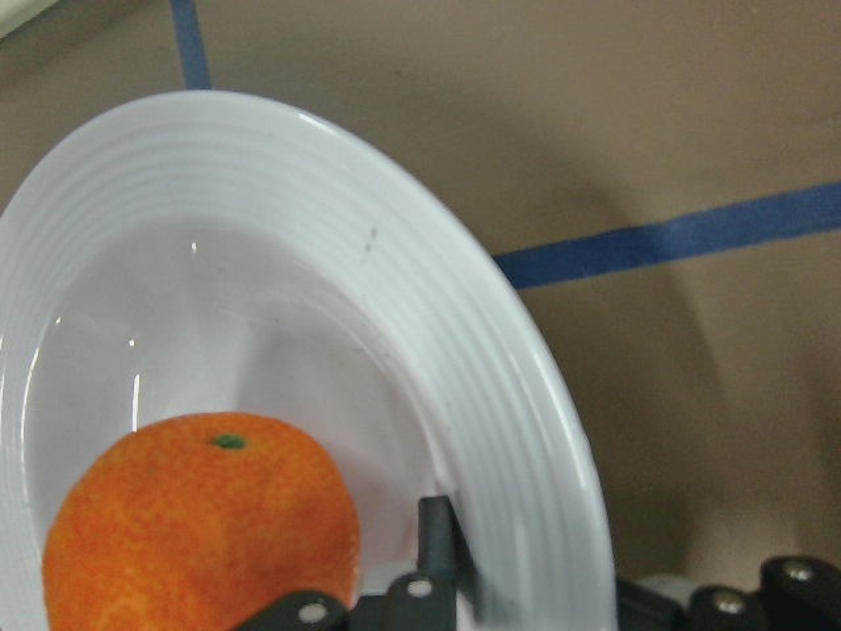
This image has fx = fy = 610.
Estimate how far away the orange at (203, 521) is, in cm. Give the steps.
Real size ~ 6.5 cm
Opposite edges: (55, 521), (356, 521)
Apparent size = 356 - 55 = 301 px
Depth = focal length * real size / apparent size = 610 * 6.5 / 301 = 13.2 cm
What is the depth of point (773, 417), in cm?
13.7
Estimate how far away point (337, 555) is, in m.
0.138
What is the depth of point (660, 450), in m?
0.147
